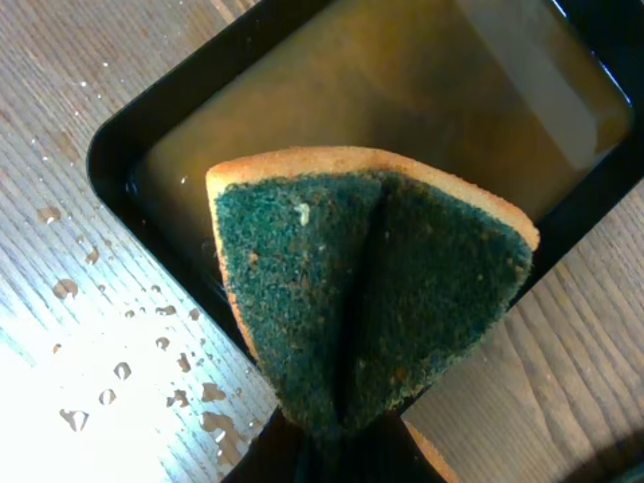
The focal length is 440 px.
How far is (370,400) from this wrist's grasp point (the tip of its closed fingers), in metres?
0.031

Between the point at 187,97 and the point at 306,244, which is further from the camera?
the point at 187,97

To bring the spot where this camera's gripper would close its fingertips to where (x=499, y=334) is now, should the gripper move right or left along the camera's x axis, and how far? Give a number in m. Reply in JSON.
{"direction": "right", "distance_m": 0.104}

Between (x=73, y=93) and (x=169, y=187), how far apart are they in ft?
0.224

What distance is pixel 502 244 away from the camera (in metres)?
0.061

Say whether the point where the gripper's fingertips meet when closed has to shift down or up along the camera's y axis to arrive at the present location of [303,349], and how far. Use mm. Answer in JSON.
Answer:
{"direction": "up", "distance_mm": 18}

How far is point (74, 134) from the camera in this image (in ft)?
0.734

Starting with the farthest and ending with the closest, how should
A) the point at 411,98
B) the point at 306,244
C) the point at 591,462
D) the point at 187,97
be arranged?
the point at 591,462, the point at 411,98, the point at 187,97, the point at 306,244

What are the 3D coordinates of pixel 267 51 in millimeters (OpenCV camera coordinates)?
(-29, -101, 231)

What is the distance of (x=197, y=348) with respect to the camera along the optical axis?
0.232m

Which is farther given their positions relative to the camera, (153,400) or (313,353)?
(153,400)

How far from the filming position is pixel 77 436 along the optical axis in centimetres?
22.5

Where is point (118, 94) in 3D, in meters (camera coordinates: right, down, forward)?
(-0.105, -0.076, 0.226)

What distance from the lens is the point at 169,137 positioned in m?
0.225

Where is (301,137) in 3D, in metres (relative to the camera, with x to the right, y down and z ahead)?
(-0.011, -0.056, 0.234)

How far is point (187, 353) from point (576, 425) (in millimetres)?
236

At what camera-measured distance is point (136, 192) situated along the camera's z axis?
0.221m

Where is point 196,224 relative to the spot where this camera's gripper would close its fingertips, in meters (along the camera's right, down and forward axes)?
(-0.066, -0.043, 0.131)

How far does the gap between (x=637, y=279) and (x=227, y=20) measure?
289 mm

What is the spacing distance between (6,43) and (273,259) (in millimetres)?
240

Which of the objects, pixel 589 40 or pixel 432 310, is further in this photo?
pixel 589 40

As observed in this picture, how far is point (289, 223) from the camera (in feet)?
0.202

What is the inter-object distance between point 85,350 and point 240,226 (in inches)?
8.03

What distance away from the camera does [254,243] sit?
6.3 centimetres

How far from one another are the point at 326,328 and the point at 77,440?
0.731 feet

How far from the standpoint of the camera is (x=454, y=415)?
0.251m

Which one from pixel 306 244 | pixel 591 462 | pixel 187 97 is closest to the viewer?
pixel 306 244
